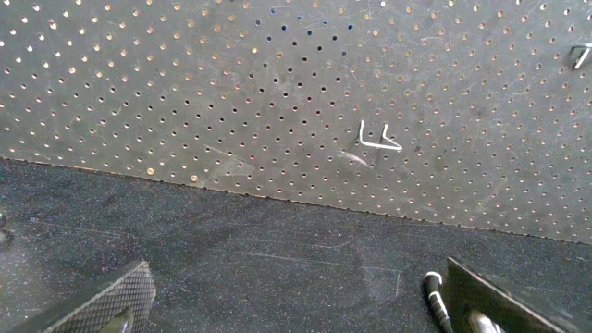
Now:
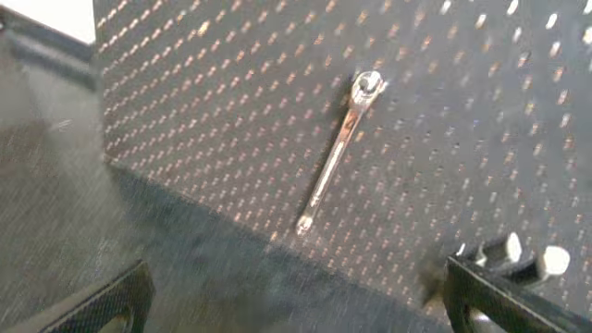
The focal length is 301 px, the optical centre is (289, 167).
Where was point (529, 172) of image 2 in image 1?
[385, 25]
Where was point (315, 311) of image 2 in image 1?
[257, 226]
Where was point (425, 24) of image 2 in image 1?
out of view
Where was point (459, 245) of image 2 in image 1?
[360, 116]
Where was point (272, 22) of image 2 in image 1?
out of view
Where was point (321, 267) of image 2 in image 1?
[253, 195]
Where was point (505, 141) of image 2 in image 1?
[360, 2]
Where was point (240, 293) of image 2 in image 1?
[172, 229]
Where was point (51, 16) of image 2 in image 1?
out of view
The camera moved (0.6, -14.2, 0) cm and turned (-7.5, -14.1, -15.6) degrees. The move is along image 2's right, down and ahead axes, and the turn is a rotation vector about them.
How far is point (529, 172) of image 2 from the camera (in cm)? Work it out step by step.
In image 1: (385, 25)
Lens distortion: small
Corrected for the turn = (385, 25) rotated by (7.5, 14.1, 15.6) degrees = (538, -1)
Parallax in y = -1 - 172 = -173 px
Pixels from centre = -1 - 167 = -168 px
Depth = (focal length * move down - pixels from centre * move ahead) / parallax = (301 * (-14.2) - (-168) * 0) / (-173) = (-4274.2 - 0) / (-173) = -4274.2 / (-173) = 24.7 cm
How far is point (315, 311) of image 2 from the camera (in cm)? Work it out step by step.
In image 1: (257, 226)
Lens distortion: small
Corrected for the turn = (257, 226) rotated by (7.5, 14.1, 15.6) degrees = (321, 186)
Parallax in y = 186 - 311 = -125 px
Pixels from centre = 186 - 167 = 19 px
Depth = (focal length * move down - pixels from centre * move ahead) / parallax = (301 * (-14.2) - 19 * 0) / (-125) = (-4274.2 - 0) / (-125) = -4274.2 / (-125) = 34.2 cm
